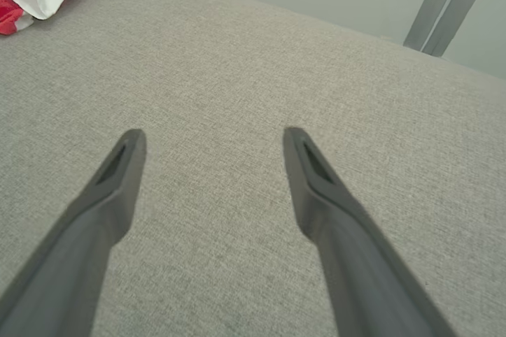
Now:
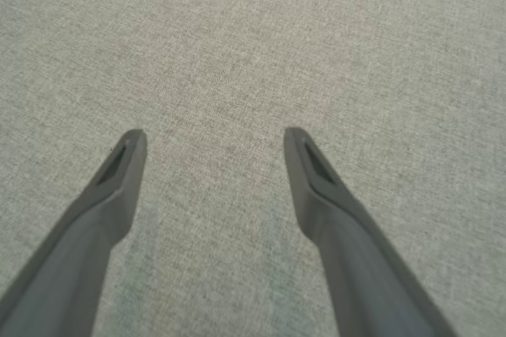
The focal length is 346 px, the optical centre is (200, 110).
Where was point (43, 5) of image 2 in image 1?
[115, 128]
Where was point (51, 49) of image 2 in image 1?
hidden
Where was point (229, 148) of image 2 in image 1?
[269, 277]
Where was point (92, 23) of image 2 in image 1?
[155, 149]
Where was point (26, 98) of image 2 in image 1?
hidden
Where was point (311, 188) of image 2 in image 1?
on the gripper
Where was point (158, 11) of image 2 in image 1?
[209, 144]
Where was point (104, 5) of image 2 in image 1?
[166, 134]
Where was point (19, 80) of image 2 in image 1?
hidden
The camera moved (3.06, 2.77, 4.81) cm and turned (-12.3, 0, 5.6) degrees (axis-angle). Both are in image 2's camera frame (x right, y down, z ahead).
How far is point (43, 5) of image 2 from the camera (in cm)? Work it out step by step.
Same point in image 1: (115, 128)
Lens distortion: small
Without the rotation = (115, 128) rotated by (12.3, 0, -5.6) degrees = (113, 62)
Parallax in x = 113 − 43 = 70 px
Pixels from centre = 113 − 200 = -87 px
Depth = (focal length × move right − pixels from centre × move ahead) / parallax = (346 × 3.06 − (-87) × 4.81) / 70 = (1058.76 − (-418.47)) / 70 = 1477.23 / 70 = 21.1 cm
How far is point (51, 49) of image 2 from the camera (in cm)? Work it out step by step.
Same point in image 1: hidden, so can't triangulate
Depth ≈ 18.8 cm
